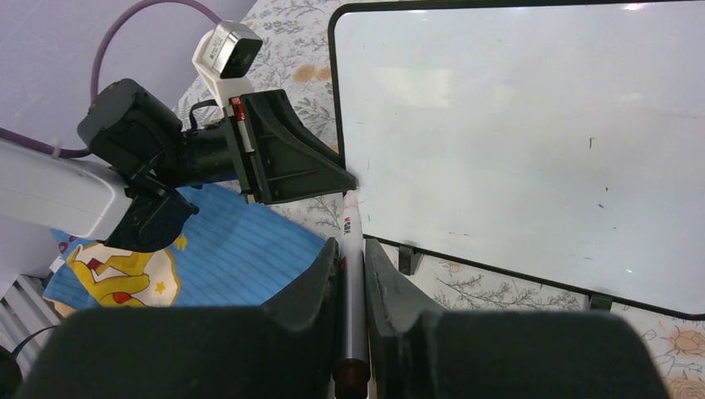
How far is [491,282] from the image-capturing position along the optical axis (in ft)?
1.108

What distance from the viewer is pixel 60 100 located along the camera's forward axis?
564 millimetres

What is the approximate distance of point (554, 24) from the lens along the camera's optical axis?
0.698ft

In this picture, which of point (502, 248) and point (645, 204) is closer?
point (645, 204)

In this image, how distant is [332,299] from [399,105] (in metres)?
0.219

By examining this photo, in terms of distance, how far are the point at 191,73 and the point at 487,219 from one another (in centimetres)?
67.0

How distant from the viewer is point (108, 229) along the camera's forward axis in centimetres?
32.1

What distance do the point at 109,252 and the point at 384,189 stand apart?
1.470 feet

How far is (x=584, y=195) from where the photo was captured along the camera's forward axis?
0.815ft

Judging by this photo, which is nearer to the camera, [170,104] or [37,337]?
[37,337]

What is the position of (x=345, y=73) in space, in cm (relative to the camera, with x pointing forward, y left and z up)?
(29.1, 0.9, 10.6)

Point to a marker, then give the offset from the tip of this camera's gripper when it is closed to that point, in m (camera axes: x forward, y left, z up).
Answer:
[351, 250], offset (-0.013, 0.001, 0.000)

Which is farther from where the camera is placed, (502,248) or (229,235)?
(229,235)

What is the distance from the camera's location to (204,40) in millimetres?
306

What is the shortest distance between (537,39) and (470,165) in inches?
3.88

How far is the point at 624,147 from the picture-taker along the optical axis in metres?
0.222

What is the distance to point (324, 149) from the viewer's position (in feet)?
1.121

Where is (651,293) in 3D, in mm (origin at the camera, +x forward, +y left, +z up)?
(253, -210, -64)
